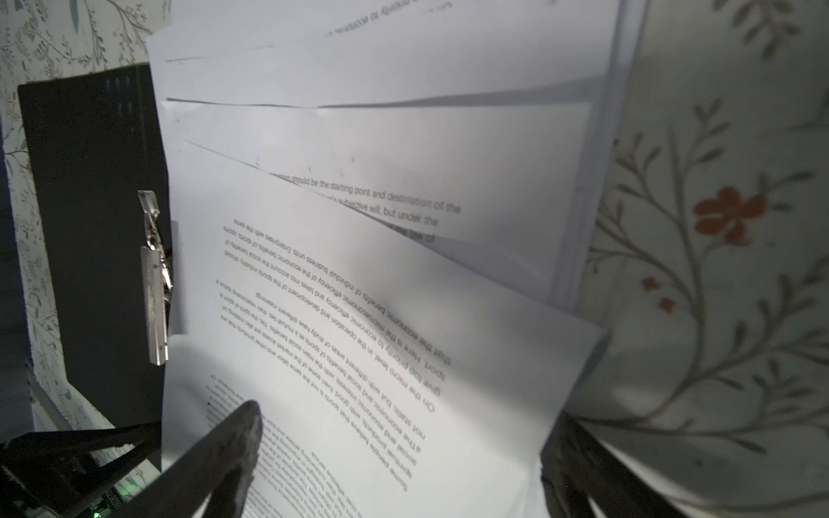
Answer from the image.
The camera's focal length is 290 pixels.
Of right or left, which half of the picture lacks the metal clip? right
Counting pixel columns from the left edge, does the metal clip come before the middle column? yes
